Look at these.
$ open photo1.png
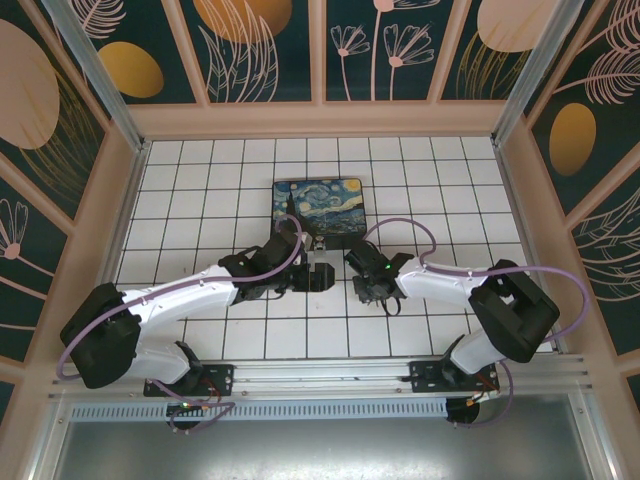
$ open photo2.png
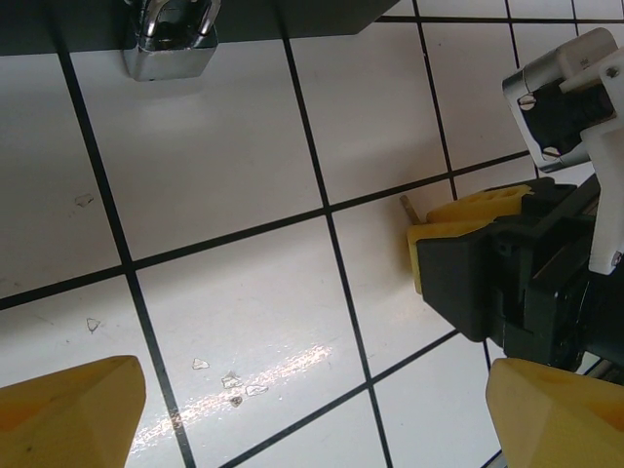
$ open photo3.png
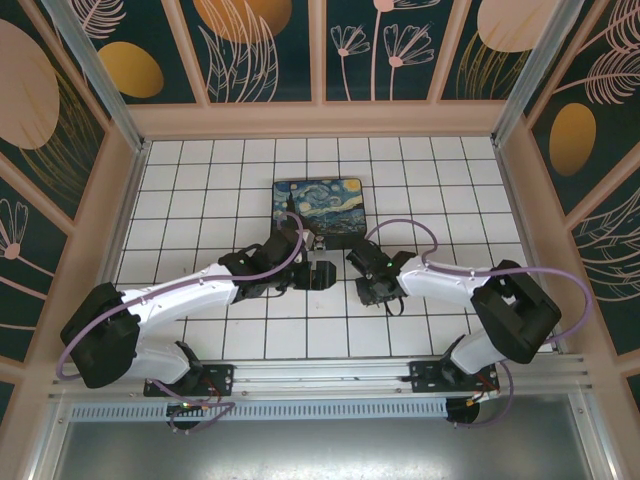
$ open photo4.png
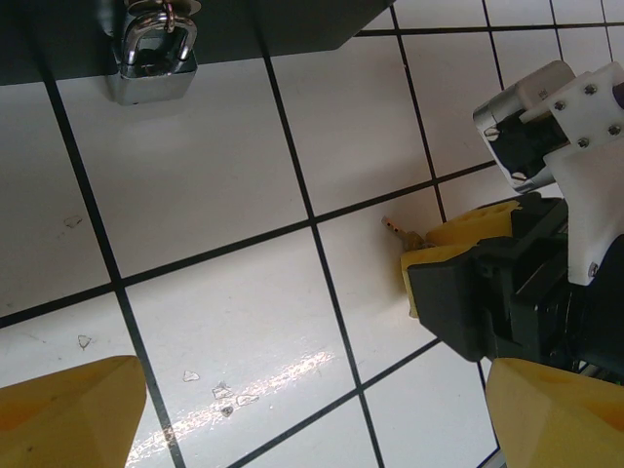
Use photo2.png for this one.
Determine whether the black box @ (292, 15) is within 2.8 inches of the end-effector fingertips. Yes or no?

no

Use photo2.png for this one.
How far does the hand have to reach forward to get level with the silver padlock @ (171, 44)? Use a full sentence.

Ignoring sideways offset, the silver padlock @ (171, 44) is ahead of the fingertips along the gripper's pointing direction by 3.3 inches.

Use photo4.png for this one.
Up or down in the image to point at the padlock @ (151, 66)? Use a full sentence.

In the camera picture, the vertical way to aim at the padlock @ (151, 66) is up.

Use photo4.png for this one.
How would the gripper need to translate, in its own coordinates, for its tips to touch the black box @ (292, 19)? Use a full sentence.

The move that takes the tool tip to the black box @ (292, 19), in its own frame, is 0.4 inches left, 3.3 inches up and 4.9 inches forward.

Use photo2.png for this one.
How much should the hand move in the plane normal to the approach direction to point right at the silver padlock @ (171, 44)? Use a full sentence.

To center the silver padlock @ (171, 44) on the tool axis, the gripper moves 2.0 inches left and 2.9 inches up.

